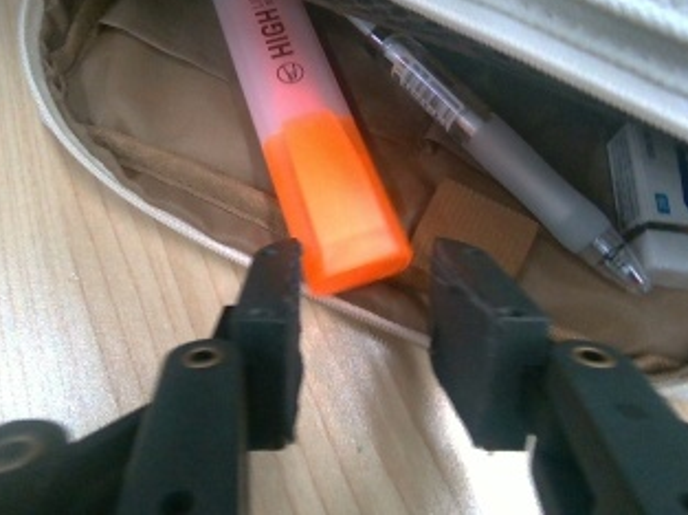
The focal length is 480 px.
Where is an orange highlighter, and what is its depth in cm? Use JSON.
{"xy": [322, 152], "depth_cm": 10.7}
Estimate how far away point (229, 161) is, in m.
0.130
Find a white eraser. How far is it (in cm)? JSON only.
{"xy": [667, 207], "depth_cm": 11.1}
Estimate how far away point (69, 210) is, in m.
0.134
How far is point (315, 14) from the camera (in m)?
0.143
